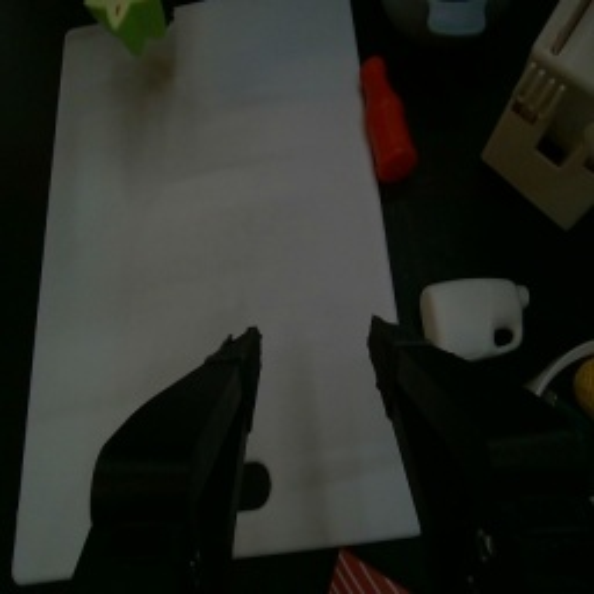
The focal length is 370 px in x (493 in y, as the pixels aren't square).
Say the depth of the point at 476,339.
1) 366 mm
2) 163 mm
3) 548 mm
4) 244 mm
4)
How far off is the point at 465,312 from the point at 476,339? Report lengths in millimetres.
16 mm
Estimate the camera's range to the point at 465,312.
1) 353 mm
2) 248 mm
2)
